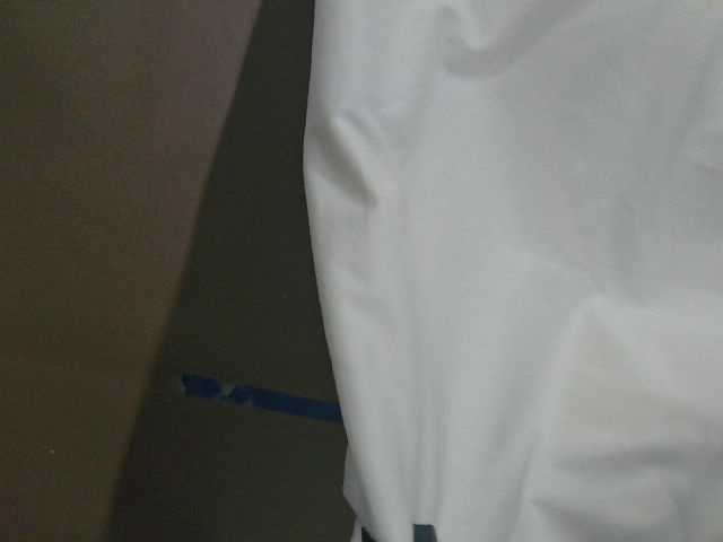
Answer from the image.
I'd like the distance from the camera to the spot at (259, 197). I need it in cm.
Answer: 24.5 cm
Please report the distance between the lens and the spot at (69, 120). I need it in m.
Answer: 0.222 m
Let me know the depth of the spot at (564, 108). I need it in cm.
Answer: 27.0 cm
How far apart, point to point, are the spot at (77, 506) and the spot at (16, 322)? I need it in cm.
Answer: 9.1 cm
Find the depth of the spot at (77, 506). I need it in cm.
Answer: 24.5 cm
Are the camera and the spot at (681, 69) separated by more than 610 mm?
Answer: No
